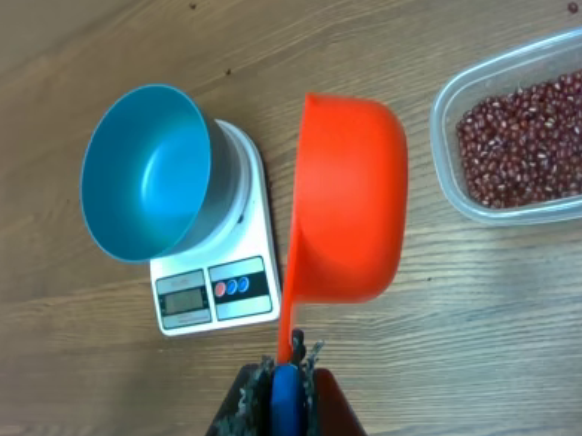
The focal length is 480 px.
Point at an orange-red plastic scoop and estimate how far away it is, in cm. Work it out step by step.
Location: (350, 197)
Endpoints: (292, 227), (402, 238)
Apparent span = √((402 - 292)² + (238 - 227)²) = 111 px
Actual span ≈ 2.5 cm
Depth = focal length × actual span / apparent span = 480 × 2.5 / 111 = 10.8 cm
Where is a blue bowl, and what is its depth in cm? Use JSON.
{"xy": [154, 158], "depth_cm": 52.2}
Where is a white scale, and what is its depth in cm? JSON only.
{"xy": [213, 281], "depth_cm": 49.2}
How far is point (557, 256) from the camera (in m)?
0.365
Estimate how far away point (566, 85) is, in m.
0.346
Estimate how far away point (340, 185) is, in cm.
10.2
